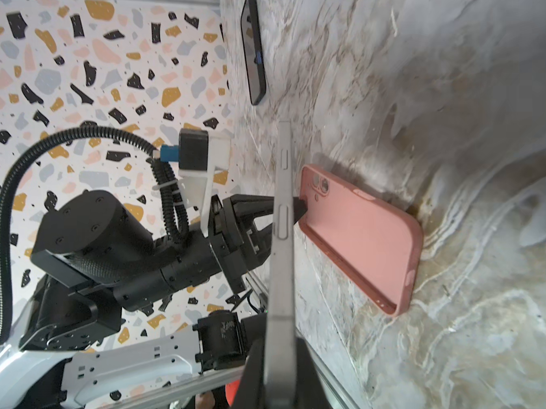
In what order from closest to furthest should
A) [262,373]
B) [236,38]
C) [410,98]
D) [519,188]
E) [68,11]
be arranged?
[262,373] < [519,188] < [410,98] < [236,38] < [68,11]

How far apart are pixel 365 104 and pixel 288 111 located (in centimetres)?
16.5

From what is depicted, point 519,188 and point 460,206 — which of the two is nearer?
point 519,188

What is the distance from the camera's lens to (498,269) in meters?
0.13

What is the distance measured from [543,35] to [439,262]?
111mm

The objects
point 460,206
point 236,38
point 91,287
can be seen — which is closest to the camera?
point 460,206

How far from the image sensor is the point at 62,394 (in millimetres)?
410

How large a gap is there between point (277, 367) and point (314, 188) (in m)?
0.23

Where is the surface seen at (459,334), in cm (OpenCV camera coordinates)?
(10.6, 6.9, 15.3)

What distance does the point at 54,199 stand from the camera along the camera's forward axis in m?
0.71

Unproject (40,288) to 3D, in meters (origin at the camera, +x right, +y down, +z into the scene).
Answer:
(-0.231, 0.078, 0.281)

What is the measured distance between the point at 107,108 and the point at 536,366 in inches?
34.51

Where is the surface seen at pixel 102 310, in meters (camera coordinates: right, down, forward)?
(-0.160, 0.093, 0.265)

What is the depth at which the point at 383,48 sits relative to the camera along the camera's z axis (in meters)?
0.18

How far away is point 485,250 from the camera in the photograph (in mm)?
133

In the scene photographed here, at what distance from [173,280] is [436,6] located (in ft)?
0.92

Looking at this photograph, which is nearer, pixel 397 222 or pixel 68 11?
pixel 397 222

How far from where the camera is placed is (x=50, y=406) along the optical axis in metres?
0.40

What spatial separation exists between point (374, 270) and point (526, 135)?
13.3 centimetres

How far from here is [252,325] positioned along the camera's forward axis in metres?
0.52

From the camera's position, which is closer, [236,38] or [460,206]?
[460,206]

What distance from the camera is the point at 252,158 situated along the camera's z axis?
58.4 centimetres

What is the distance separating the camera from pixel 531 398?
12.2 cm
